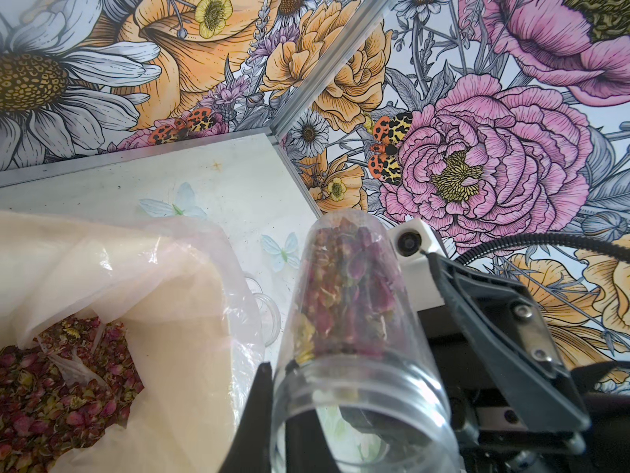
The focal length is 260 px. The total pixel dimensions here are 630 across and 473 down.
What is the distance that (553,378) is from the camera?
0.123m

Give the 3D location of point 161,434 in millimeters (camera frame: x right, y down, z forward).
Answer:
(-117, 140, 191)

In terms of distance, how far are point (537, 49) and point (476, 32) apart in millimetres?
96

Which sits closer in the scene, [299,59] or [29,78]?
[29,78]

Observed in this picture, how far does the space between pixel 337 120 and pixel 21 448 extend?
29.49 inches

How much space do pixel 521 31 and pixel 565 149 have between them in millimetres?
200

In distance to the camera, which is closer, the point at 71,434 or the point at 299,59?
the point at 71,434

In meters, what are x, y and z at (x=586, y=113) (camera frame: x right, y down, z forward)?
(0.428, -0.185, 0.478)

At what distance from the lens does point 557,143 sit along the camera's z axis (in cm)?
50.8

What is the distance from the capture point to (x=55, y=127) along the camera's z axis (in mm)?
334

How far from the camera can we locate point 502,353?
0.117 m

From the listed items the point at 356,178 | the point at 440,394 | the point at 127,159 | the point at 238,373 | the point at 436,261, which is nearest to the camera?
the point at 440,394

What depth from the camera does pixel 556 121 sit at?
49.7cm

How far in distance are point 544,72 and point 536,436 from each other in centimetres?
55.5

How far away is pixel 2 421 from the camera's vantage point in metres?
0.224

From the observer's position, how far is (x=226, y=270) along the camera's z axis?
0.202 m

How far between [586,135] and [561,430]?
1.806 feet

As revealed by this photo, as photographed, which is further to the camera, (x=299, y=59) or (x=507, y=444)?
(x=299, y=59)

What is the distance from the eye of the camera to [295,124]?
0.764 metres

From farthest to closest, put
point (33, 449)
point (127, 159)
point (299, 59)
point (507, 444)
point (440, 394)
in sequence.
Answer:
point (299, 59)
point (127, 159)
point (33, 449)
point (507, 444)
point (440, 394)

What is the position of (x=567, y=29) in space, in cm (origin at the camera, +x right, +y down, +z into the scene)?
(38.3, -29.8, 45.2)

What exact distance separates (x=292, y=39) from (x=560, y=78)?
456 mm

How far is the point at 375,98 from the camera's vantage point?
630 mm
